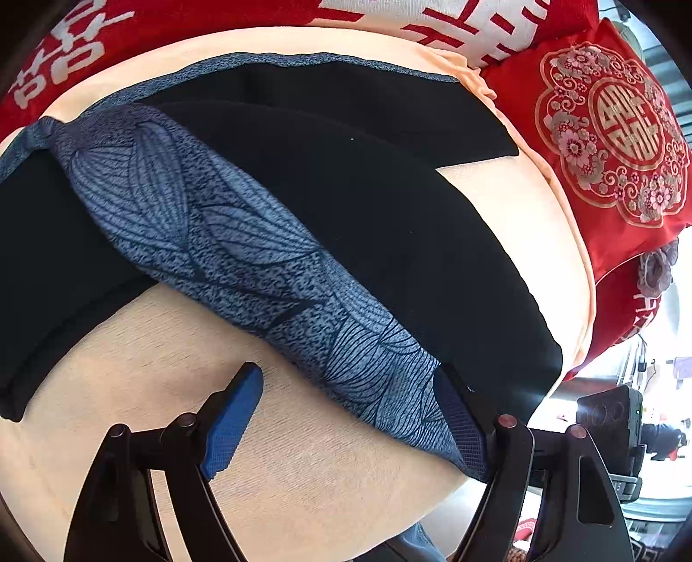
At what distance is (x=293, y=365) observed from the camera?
5.11 inches

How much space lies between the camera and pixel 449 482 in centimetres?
16.8

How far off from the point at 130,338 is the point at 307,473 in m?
0.122

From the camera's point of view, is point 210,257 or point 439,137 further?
point 439,137

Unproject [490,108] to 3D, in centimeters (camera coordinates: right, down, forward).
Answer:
(19.9, -26.1, 26.4)

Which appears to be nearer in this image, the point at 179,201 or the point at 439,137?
the point at 179,201

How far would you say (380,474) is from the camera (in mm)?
145

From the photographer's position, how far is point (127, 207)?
8.6cm

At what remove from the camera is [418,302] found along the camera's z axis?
0.466 feet

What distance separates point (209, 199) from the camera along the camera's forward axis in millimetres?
99

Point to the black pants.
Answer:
(389,225)

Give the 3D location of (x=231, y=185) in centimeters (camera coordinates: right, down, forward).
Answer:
(-5.0, -4.7, 9.9)

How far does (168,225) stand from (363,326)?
0.102 metres

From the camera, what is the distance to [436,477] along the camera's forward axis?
16.3 centimetres

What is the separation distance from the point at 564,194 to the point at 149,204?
0.435 meters

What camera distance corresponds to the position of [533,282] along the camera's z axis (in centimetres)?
22.1

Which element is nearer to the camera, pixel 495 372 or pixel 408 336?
pixel 408 336

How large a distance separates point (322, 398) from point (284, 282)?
67 millimetres
